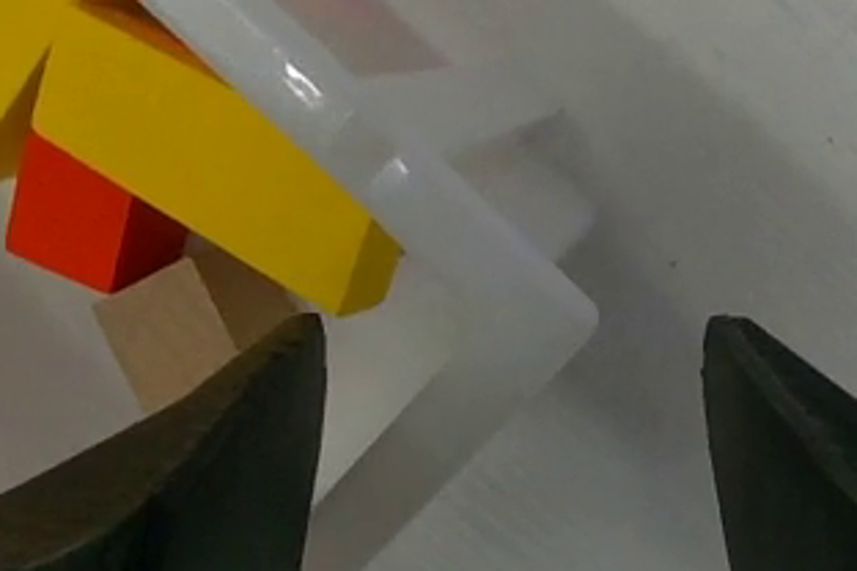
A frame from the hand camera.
Suppose two grippers wait at opposite side edges of the image. Which one, left or right, has the longer reach to the plain block at (196, 336)?
(A) left
(B) right

B

Cropping slivers off the image's lower edge, which object is lost sooner, the long yellow block at (210, 157) or the plain block at (196, 336)?
(A) the plain block
(B) the long yellow block

A

Does dragging the long yellow block at (210, 157) rightward take it away from the middle of the image?
(A) no
(B) yes

A

